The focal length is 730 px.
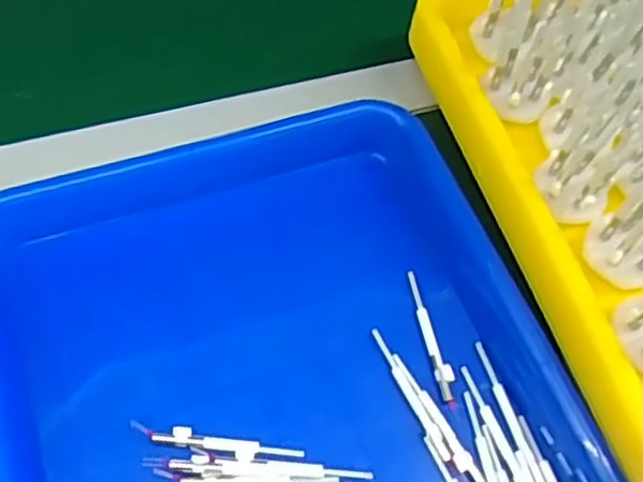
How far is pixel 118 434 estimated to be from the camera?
32.9 centimetres

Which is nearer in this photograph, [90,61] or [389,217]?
[389,217]

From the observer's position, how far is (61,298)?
1.142 ft

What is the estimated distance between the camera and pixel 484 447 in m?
0.34

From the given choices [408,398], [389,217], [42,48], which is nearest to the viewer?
[408,398]

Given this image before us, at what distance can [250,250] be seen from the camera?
379 mm

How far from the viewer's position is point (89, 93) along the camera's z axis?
88.3 centimetres

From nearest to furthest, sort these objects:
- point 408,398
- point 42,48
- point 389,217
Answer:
1. point 408,398
2. point 389,217
3. point 42,48

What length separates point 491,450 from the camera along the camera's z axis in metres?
0.34

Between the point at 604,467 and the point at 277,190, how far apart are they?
20.1 centimetres

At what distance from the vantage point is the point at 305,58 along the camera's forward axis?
89.6 centimetres

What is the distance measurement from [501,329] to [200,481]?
0.16 meters

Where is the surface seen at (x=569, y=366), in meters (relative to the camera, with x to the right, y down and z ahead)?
(0.113, 0.057, 0.344)

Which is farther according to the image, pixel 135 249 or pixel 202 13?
pixel 202 13

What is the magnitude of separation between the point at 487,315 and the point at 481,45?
0.522 feet

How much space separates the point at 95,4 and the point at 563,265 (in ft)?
2.28

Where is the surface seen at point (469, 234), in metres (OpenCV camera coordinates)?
(0.074, -0.003, 0.372)

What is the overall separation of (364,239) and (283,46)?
565 millimetres

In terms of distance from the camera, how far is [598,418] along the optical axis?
1.085ft

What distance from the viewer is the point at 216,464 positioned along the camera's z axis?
322 mm

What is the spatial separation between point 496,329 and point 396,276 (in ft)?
0.18

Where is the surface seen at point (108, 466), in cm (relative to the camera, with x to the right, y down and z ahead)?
(-9.4, 10.0, 32.2)

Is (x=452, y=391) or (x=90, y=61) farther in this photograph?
(x=90, y=61)
